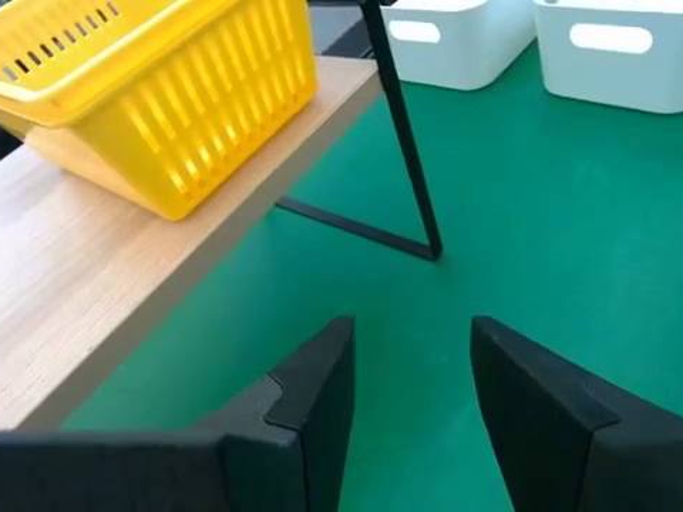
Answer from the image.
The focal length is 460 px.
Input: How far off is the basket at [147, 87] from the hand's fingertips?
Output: About 0.111 m.
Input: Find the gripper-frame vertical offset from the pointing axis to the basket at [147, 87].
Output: Up 0.057 m.
